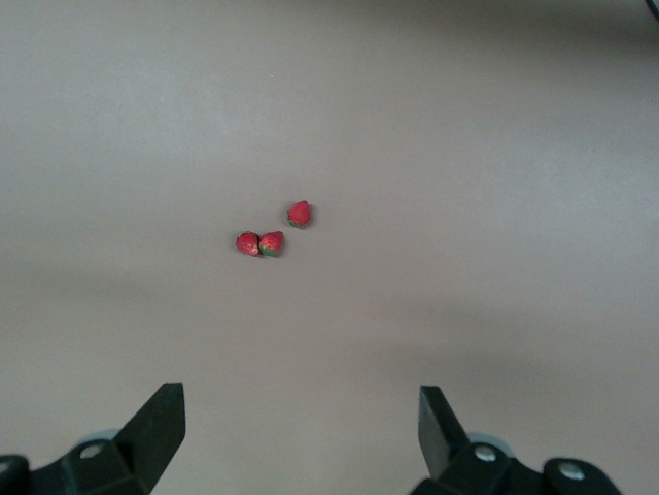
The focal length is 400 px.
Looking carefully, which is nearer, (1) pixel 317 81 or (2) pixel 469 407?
(1) pixel 317 81

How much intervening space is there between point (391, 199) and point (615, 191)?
32.3cm

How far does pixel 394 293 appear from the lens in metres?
0.594

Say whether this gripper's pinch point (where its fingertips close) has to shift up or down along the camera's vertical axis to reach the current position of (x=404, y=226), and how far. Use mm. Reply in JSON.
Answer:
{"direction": "up", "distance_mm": 93}

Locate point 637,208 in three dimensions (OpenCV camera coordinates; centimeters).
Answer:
(44.5, -5.9, 57.4)

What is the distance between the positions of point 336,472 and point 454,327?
0.302 meters

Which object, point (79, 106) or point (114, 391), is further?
point (114, 391)

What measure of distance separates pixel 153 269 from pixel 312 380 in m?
0.291

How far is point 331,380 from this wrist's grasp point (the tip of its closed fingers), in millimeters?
471

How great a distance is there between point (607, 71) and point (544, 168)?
0.501 feet

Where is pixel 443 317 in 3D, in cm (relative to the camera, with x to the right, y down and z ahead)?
(16.7, 10.2, 59.9)

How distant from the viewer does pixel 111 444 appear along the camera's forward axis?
10.5 cm

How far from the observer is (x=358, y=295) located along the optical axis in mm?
595

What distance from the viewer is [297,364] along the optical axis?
0.610 metres

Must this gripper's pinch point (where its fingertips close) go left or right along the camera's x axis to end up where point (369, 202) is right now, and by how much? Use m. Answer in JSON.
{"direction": "right", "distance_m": 0.064}

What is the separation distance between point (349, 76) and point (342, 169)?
0.126m

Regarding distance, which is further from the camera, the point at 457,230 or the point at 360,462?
the point at 360,462

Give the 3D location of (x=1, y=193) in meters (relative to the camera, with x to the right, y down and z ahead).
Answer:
(-0.478, -0.080, 0.570)

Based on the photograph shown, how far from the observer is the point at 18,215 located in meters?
0.575

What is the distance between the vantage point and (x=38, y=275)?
58.8 cm

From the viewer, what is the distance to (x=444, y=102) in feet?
1.813

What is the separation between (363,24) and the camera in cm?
53.7

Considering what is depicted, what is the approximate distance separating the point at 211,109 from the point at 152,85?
87mm

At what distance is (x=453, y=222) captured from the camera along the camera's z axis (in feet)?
1.897

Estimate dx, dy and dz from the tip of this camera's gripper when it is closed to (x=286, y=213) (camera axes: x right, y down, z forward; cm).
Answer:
(-5.5, -11.0, 41.2)
